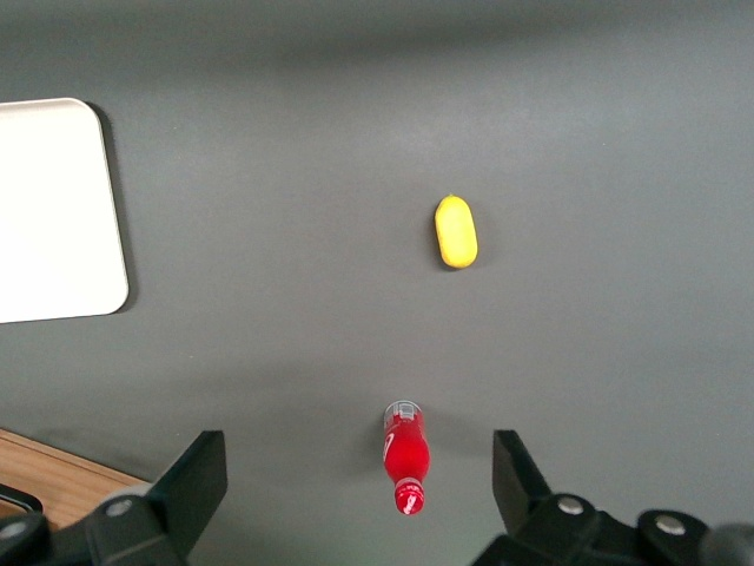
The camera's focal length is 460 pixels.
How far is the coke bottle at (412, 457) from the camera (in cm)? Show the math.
Actual span ≈ 5.1 cm
Opposite edges: (383, 457), (429, 457)
Apparent span = 429 - 383 = 46 px
Depth = focal length * actual span / apparent span = 460 * 5.1 / 46 = 51.0 cm
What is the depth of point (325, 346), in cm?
59.7
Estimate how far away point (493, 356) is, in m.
0.60
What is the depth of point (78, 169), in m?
0.56
